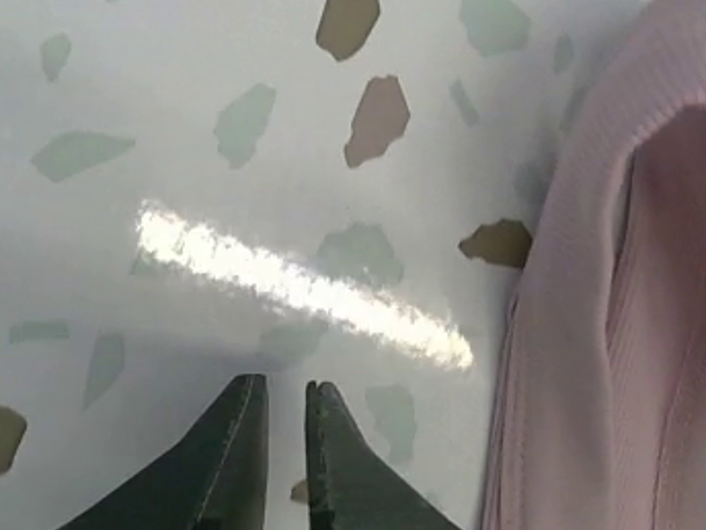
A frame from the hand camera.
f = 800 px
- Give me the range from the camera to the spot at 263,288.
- Depth: 16.3 centimetres.
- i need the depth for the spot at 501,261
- Its depth is about 18.1 centimetres.
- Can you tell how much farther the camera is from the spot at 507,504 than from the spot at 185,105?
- That's about 2.8 centimetres.
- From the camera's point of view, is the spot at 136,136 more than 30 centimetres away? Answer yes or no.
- no
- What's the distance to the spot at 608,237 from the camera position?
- I'd estimate 14.8 centimetres.
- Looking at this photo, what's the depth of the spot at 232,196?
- Its depth is about 16.0 centimetres.
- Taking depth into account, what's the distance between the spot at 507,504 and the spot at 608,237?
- ~7.1 centimetres
